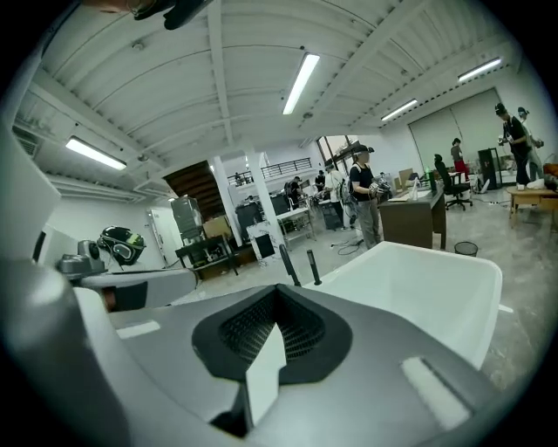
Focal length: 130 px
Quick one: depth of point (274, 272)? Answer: roughly 226.4 centimeters
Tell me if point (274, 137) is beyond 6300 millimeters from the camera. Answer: no
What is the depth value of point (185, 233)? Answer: roughly 245.7 centimeters
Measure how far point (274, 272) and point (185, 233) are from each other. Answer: roughly 204.0 centimeters
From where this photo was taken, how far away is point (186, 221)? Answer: roughly 245.5 centimeters
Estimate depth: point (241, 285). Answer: roughly 207.4 centimeters
